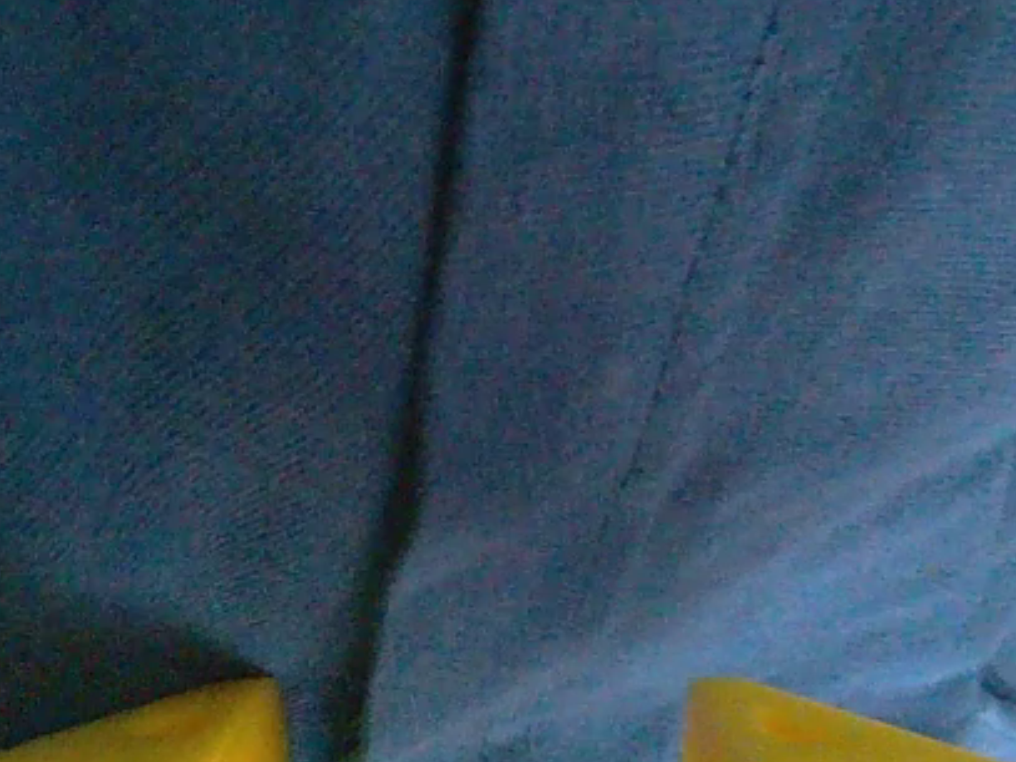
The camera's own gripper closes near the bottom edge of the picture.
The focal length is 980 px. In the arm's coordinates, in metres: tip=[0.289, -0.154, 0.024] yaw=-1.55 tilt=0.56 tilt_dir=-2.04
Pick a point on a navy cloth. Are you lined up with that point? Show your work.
Navy cloth: pixel (195, 290)
Spot straight below the gripper: (468, 705)
Gap right in the picture ≈ -0.015 m
Gap up in the picture ≈ 0.049 m
Picture right, in the arm's axes = (cos(yaw), sin(yaw)) = (cos(-1.55), sin(-1.55)) = (0.021, -1.000)
Picture up, in the arm's axes = (-sin(yaw), cos(yaw)) = (1.000, 0.021)
Move = gap right * picture right + gap up * picture up = -0.015 * (0.021, -1.000) + 0.049 * (1.000, 0.021) = (0.049, 0.016) m
Target = tip + move = (0.289, -0.154) + (0.049, 0.016) = (0.338, -0.138) m
Length of the move = sqrt(0.049^2 + 0.016^2) = 0.052 m
Lined up (within 0.02 m)? 0.052 >= 0.02, so no
